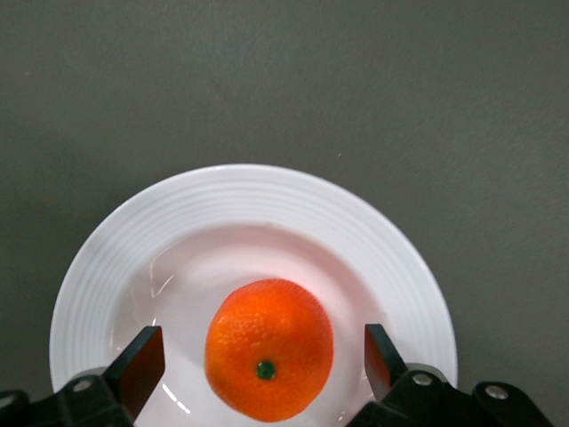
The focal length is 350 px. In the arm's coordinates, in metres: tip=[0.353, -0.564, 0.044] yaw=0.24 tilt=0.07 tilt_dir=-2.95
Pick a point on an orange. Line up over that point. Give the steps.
Orange: pixel (269, 342)
Spot straight below the gripper: (265, 347)
Error right in the image ≈ 0.004 m
Error up in the image ≈ 0.006 m
Image right, in the arm's axes = (cos(yaw), sin(yaw)) = (cos(0.24), sin(0.24)) = (0.971, 0.238)
Image up, in the arm's axes = (-sin(yaw), cos(yaw)) = (-0.238, 0.971)
Move = error right × image right + error up × image up = 0.004 × (0.971, 0.238) + 0.006 × (-0.238, 0.971) = (0.002, 0.007) m
Goal = tip + move = (0.353, -0.564) + (0.002, 0.007) = (0.355, -0.557) m
Distance to move = √(0.002² + 0.007²) = 0.007 m
Lined up before the move (within 0.02 m)? 0.007 < 0.02, so yes
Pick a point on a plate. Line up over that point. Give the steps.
Plate: pixel (206, 231)
Spot straight below the gripper: (265, 347)
Error right in the image ≈ -0.036 m
Error up in the image ≈ 0.052 m
Image right, in the arm's axes = (cos(yaw), sin(yaw)) = (cos(0.24), sin(0.24)) = (0.971, 0.238)
Image up, in the arm's axes = (-sin(yaw), cos(yaw)) = (-0.238, 0.971)
Move = error right × image right + error up × image up = -0.036 × (0.971, 0.238) + 0.052 × (-0.238, 0.971) = (-0.047, 0.042) m
Goal = tip + move = (0.353, -0.564) + (-0.047, 0.042) = (0.306, -0.522) m
Distance to move = √((-0.047)² + 0.042²) = 0.063 m
Lined up before the move (within 0.02 m)? 0.063 ≥ 0.02, so no
